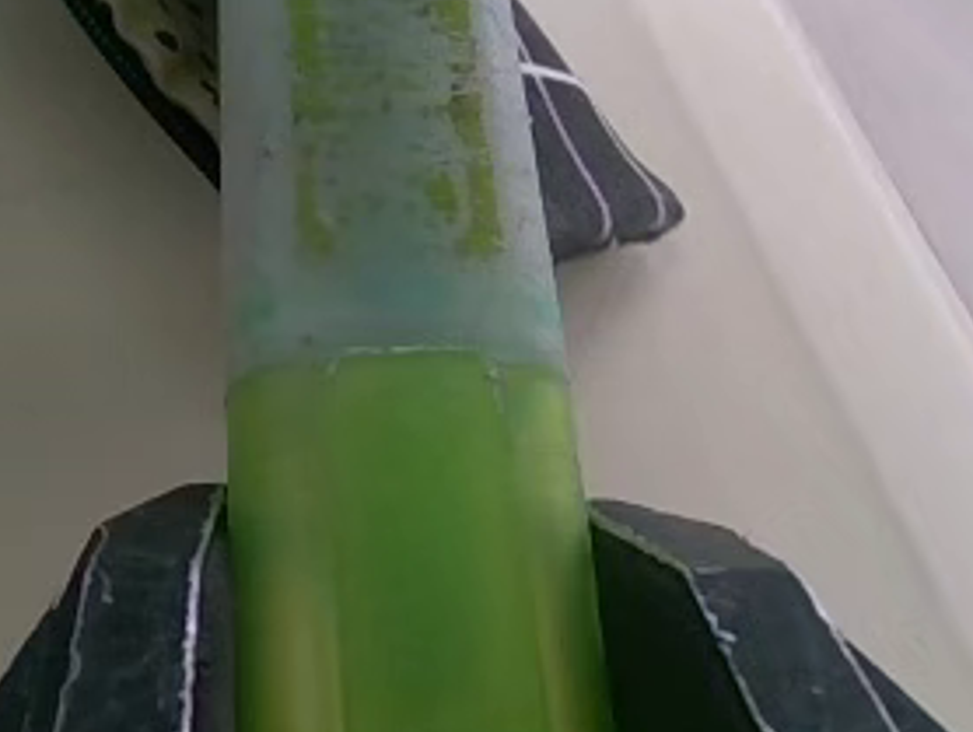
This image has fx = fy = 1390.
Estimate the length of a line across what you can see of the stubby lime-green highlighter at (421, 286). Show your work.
Actual size ≈ 2.4 cm
Edge pixels: (230, 294), (552, 282)
Size in the image = √((552 - 230)² + (294 - 282)²) = 322 px
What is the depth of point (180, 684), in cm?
6.9
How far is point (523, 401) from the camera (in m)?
0.096
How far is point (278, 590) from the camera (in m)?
0.090
